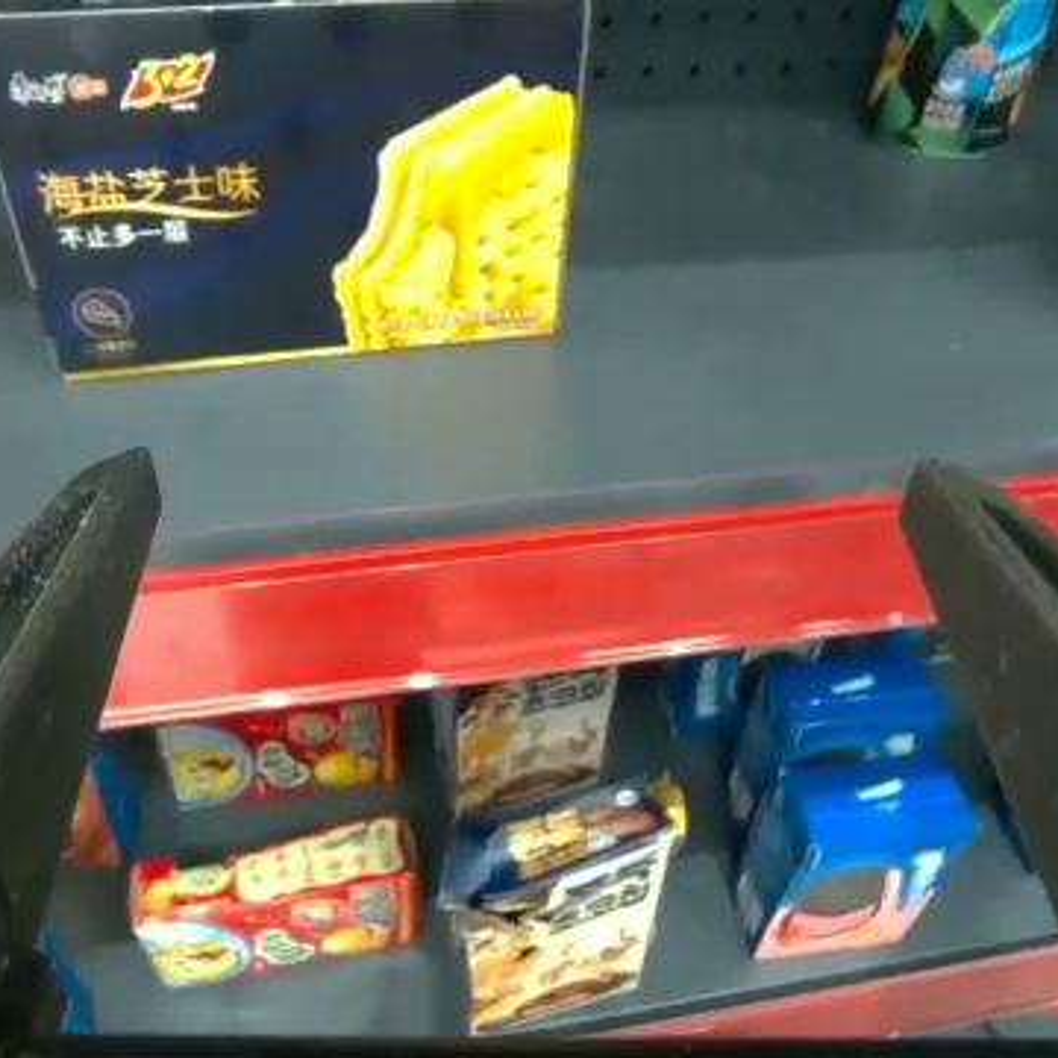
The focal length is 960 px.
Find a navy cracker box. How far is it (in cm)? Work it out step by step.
Position in the image: (295, 177)
Opposite edges: (1, 189), (571, 189)
Apparent size = 571 - 1 = 570 px
Actual size ≈ 15.6 cm
Distance from the camera = focal length * actual size / apparent size = 960 * 15.6 / 570 = 26.3 cm
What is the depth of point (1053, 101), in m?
0.471
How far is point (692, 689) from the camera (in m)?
0.661
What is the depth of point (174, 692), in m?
0.240
